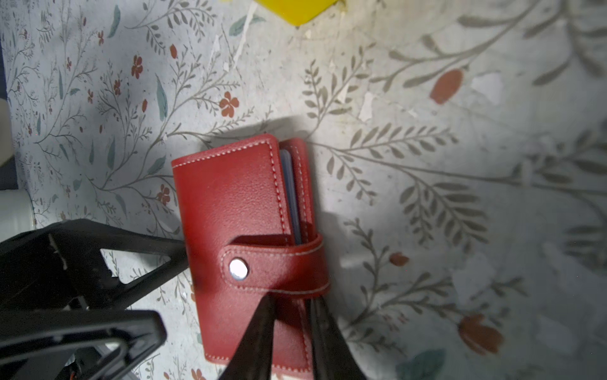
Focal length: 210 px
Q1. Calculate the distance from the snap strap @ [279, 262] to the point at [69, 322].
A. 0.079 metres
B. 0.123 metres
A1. A.

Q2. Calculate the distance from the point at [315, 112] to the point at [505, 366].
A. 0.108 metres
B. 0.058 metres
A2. A.

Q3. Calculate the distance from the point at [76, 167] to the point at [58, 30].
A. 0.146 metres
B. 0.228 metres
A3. A.

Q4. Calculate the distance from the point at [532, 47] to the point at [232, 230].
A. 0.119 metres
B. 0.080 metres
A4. A.

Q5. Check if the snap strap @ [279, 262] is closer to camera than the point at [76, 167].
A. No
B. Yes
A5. B.

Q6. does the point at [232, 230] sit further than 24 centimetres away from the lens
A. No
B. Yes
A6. A.

